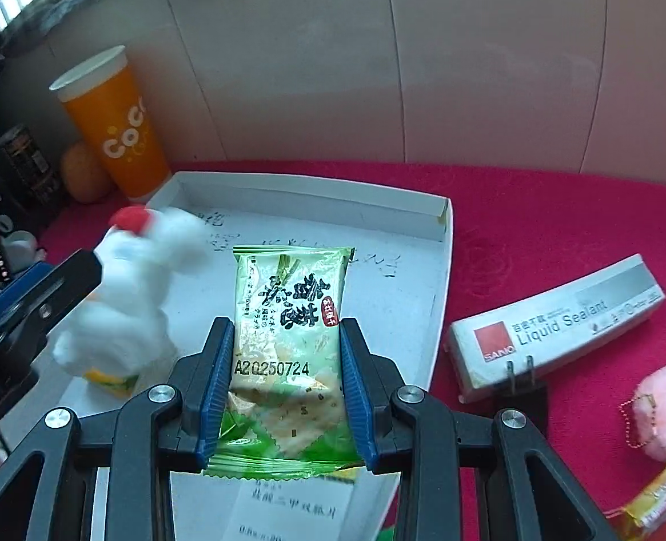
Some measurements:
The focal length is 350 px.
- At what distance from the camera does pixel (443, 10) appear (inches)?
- 8.6 in.
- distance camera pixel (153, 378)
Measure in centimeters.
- 20.0 cm.
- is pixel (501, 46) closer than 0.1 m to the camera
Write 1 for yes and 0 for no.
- 0
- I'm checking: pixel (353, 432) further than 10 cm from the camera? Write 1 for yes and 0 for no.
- 0
